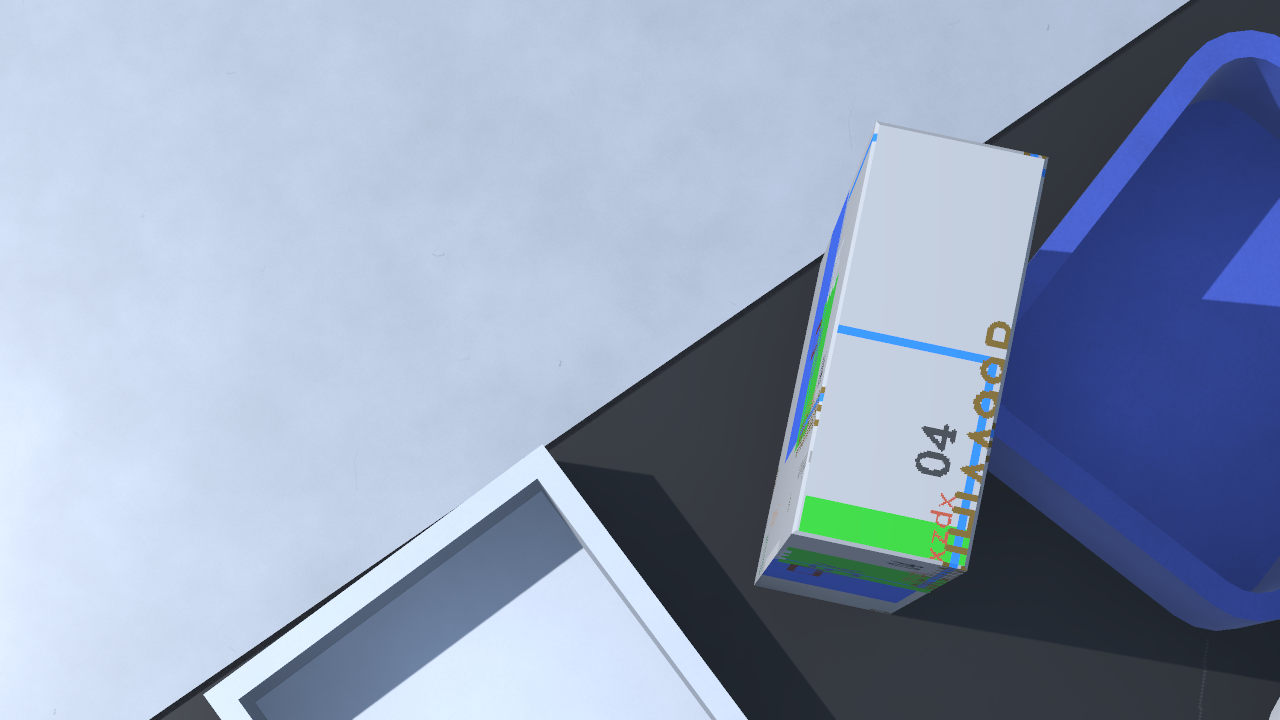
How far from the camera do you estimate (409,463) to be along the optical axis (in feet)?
4.616

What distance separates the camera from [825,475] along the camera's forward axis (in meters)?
0.587

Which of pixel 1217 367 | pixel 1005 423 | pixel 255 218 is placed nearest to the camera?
pixel 1005 423

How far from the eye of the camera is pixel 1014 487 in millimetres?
757

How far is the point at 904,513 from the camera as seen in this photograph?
1.922 feet

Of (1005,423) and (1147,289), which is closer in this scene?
(1005,423)

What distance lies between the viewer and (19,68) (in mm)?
1434

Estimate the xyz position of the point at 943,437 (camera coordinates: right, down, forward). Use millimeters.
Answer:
(62, 16, 588)

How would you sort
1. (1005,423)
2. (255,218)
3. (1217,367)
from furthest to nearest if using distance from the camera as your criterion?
(255,218) → (1217,367) → (1005,423)

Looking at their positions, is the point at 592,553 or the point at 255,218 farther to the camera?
the point at 255,218

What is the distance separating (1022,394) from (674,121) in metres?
0.686

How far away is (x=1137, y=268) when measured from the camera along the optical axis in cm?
76.8

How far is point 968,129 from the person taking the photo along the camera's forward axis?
1.432 m

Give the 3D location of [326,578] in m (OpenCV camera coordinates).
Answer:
(-0.153, 0.107, 1.399)

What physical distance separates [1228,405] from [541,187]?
702 millimetres

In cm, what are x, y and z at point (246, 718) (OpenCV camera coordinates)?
(-9.8, 9.0, 71.6)

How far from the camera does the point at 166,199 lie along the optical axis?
142.5 cm

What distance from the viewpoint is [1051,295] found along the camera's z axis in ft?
2.515

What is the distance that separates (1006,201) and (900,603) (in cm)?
14.9

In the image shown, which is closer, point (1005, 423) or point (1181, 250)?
point (1005, 423)

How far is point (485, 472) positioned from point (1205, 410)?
26.94 inches

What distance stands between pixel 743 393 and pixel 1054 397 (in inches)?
3.26

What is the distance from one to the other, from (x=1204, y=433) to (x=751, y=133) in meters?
0.689
